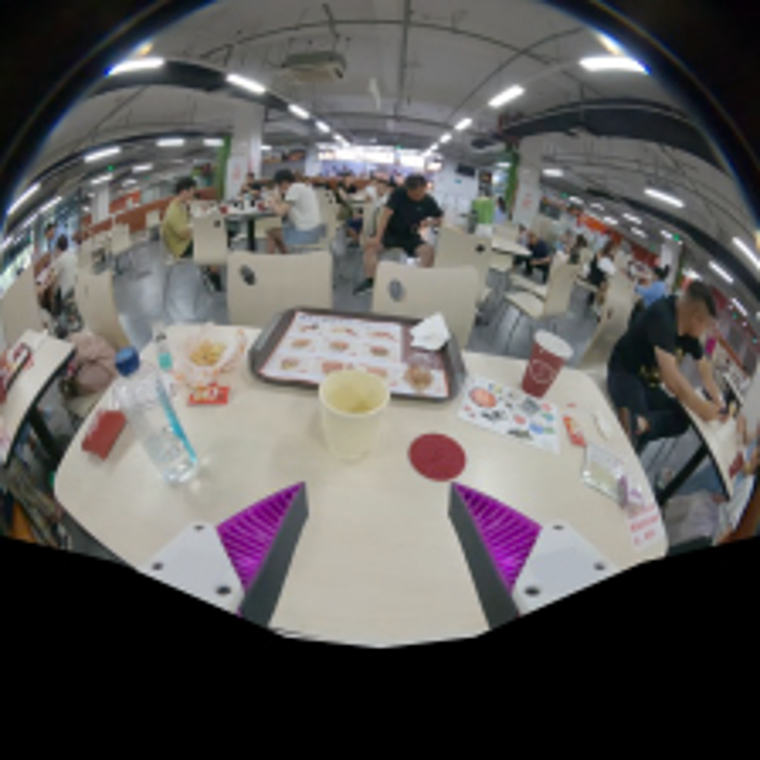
Query: The cup seen at column 351, row 402, length end to end (m)?
Result: 0.124 m
Query: How about the cup seen at column 351, row 402, does it exceed 0.16 m across? Answer yes or no.
Result: No
Query: Checking: how far is the cup seen at column 351, row 402 from my camera right now (m)?
Result: 0.433 m
